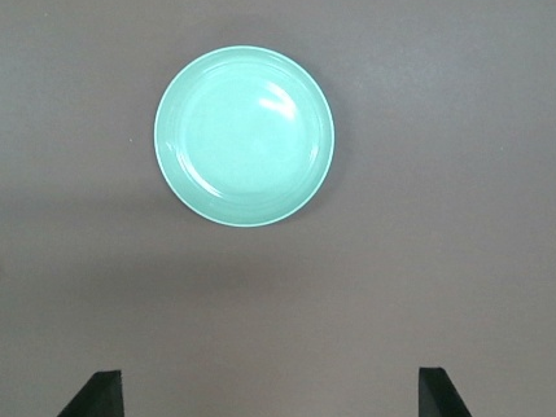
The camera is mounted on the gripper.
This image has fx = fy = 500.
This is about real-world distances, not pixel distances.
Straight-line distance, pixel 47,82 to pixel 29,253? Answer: 20.2 cm.
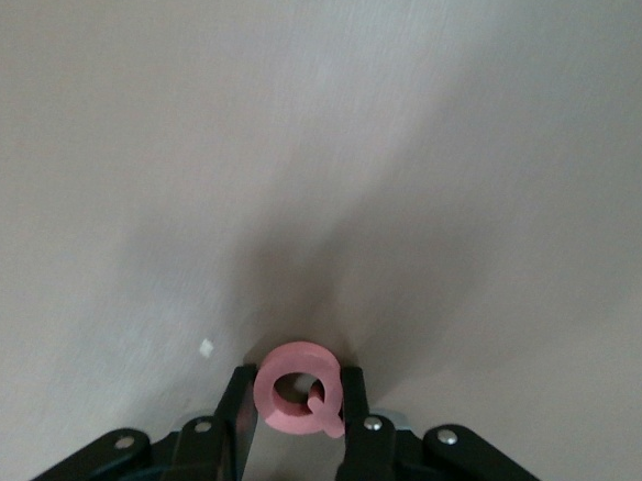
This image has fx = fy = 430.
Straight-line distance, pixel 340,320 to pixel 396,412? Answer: 4.3 cm.
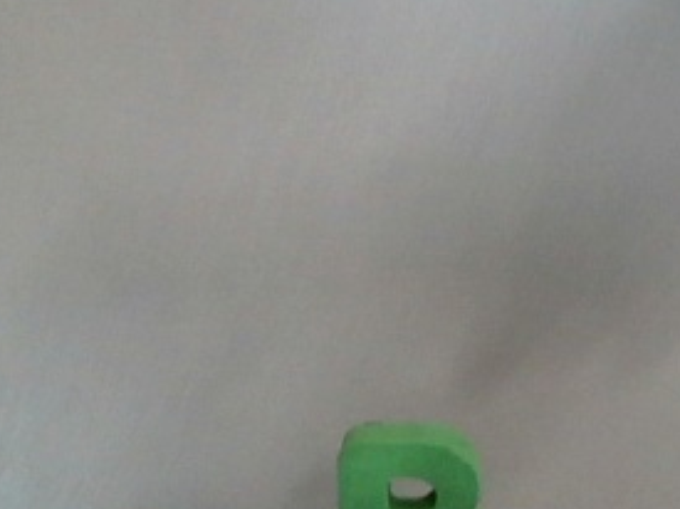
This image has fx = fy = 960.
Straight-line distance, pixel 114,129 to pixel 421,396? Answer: 8.8 cm.
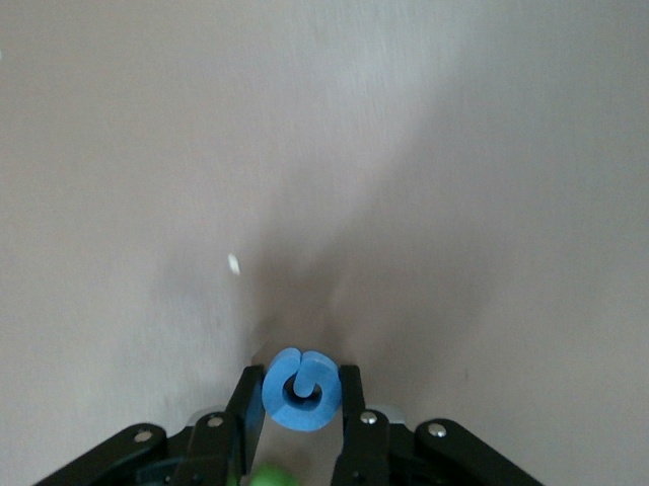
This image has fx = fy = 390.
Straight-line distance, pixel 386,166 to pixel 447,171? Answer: 2.2 cm.
